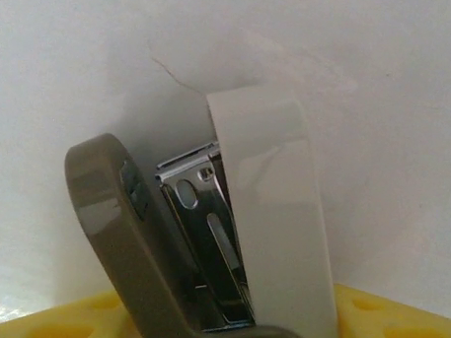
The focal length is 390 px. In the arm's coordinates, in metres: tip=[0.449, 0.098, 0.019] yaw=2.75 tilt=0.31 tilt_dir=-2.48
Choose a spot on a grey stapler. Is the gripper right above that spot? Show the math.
Grey stapler: pixel (157, 262)
Spot straight below the gripper: (234, 301)
Error right in the image ≈ -0.017 m
Error up in the image ≈ 0.022 m
Image right, in the arm's axes = (cos(yaw), sin(yaw)) = (cos(2.75), sin(2.75)) = (-0.924, 0.382)
Image up, in the arm's axes = (-sin(yaw), cos(yaw)) = (-0.382, -0.924)
Move = error right × image right + error up × image up = -0.017 × (-0.924, 0.382) + 0.022 × (-0.382, -0.924) = (0.007, -0.027) m
Goal = tip + move = (0.449, 0.098) + (0.007, -0.027) = (0.456, 0.071) m
Length of the move = √(0.007² + (-0.027)²) = 0.028 m
Lined up (within 0.02 m)? 0.028 ≥ 0.02, so no
